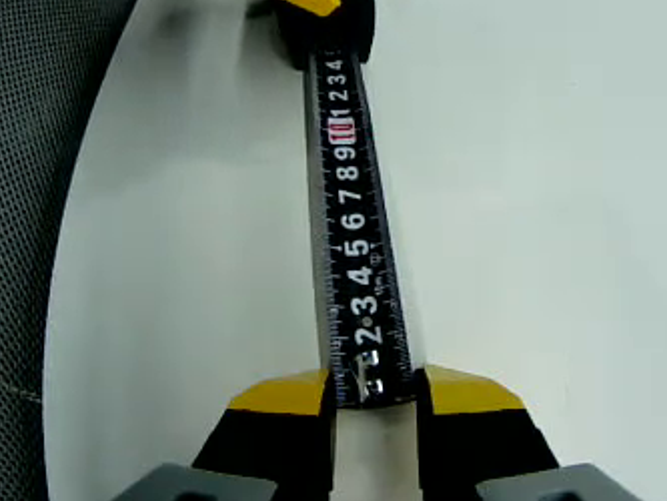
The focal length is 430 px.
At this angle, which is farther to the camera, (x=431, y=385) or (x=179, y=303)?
(x=179, y=303)

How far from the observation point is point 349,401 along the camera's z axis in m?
0.12

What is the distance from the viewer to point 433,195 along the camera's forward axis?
15.6cm

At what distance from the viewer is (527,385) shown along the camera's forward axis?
12.6 cm

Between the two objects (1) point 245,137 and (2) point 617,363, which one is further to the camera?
(1) point 245,137

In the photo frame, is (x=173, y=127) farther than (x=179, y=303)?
Yes

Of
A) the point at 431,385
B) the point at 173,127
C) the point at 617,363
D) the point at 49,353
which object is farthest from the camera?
the point at 173,127

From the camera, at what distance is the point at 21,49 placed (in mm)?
174

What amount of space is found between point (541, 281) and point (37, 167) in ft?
0.80

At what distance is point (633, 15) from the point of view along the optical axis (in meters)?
0.19

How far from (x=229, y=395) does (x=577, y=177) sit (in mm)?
156

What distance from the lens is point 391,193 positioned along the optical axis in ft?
0.52

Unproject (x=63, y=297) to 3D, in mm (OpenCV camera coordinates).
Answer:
(-116, 25, 156)

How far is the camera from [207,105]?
187 millimetres

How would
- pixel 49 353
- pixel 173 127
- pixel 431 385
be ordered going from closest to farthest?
pixel 431 385 < pixel 49 353 < pixel 173 127

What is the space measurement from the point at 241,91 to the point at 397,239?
0.341 ft

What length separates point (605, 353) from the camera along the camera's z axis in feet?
0.41

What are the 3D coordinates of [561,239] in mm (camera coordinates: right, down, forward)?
(85, -1, 143)

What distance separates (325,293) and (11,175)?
174 millimetres

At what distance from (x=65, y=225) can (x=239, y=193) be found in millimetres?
89

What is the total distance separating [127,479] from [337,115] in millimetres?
162

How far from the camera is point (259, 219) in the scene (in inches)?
6.33

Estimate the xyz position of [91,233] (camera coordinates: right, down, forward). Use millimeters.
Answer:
(-107, -3, 167)
